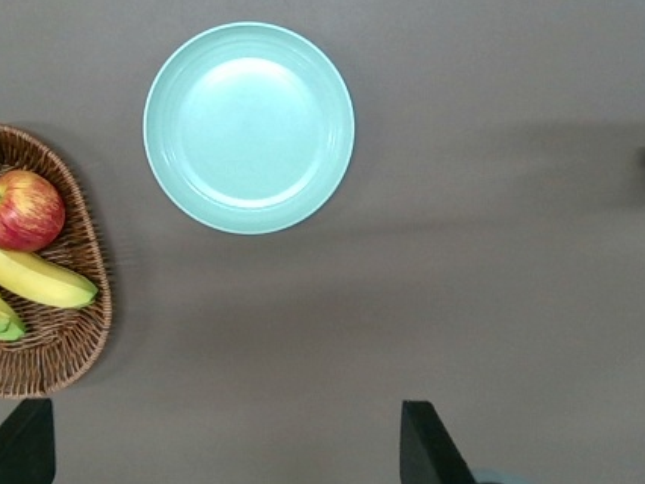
1. Suppose the picture is rotated 270 degrees clockwise. Is the red-yellow apple then in the bottom or top half?
bottom
2. Which side of centre, right or left, is the only one the red-yellow apple is present in?
left
